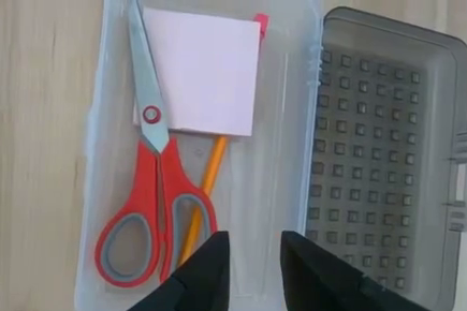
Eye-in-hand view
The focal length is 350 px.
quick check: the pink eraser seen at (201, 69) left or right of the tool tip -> Left
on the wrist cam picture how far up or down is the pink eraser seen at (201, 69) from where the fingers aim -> 0.051 m up
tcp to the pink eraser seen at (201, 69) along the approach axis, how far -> 0.143 m
